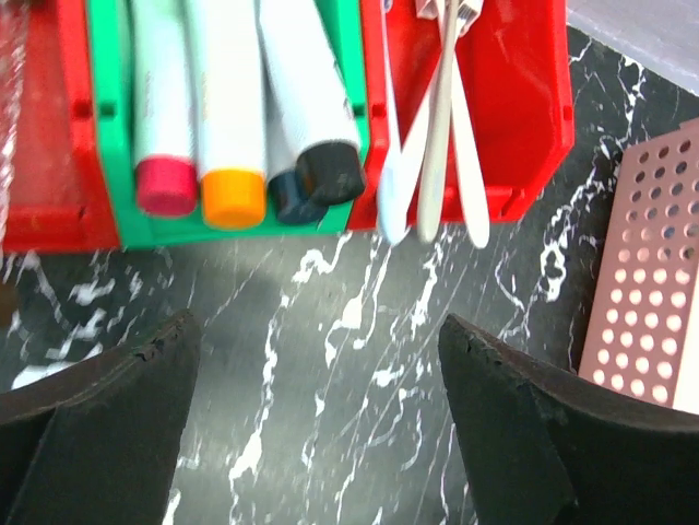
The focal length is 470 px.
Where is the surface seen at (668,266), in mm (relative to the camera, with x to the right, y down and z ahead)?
(205, 3, 311)

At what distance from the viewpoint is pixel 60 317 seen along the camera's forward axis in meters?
0.254

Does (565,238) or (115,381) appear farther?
(565,238)

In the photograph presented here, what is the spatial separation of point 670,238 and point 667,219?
14 mm

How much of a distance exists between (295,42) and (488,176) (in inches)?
6.36

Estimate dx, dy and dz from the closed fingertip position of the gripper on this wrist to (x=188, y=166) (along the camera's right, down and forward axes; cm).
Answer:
(-6.4, -6.3, 6.4)

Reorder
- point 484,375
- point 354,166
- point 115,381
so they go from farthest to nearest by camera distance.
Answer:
point 354,166 → point 484,375 → point 115,381

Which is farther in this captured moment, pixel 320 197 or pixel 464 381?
pixel 320 197

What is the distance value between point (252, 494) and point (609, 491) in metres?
0.272

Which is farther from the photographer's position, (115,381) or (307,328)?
(307,328)

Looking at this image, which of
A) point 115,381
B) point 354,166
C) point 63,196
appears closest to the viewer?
point 115,381

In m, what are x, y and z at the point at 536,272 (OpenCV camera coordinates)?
(0.137, 0.008, 0.353)

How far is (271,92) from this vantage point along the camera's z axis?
0.736 ft

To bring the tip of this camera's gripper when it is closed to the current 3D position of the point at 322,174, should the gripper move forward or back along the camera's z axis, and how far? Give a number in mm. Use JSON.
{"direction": "forward", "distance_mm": 50}

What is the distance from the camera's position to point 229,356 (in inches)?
11.18

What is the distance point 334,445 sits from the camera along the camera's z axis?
30.6 cm

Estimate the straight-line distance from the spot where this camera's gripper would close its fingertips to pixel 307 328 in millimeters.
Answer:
153

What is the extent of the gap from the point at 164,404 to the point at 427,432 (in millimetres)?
249

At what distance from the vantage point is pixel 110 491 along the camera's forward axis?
0.277 feet

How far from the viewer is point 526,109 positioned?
0.928 feet

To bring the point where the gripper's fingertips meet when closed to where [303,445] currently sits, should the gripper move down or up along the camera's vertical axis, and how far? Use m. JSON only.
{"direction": "down", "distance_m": 0.098}

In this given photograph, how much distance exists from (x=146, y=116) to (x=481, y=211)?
0.184 metres

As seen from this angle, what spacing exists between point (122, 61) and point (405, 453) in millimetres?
285

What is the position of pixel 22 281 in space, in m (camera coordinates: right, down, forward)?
(-0.180, 0.010, 0.248)

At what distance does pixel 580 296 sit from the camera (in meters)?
0.366

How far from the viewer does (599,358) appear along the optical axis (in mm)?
345

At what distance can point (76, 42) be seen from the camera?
0.186 m
